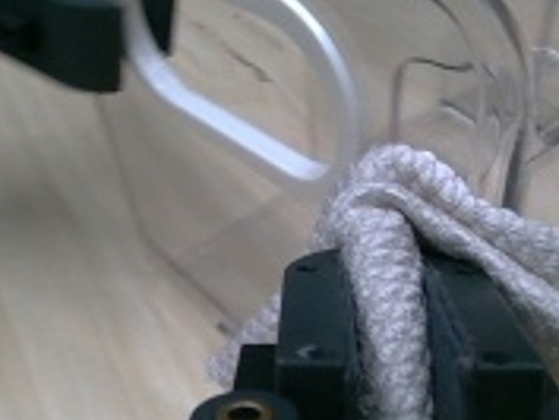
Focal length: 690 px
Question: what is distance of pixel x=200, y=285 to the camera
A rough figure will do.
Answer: 0.25 m

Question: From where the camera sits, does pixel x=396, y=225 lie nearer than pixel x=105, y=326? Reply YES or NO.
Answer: YES

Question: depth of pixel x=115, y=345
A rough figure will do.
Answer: 0.23 m

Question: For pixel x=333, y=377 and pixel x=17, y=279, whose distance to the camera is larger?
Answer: pixel x=17, y=279

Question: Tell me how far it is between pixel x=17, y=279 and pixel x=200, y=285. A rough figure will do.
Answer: 0.07 m

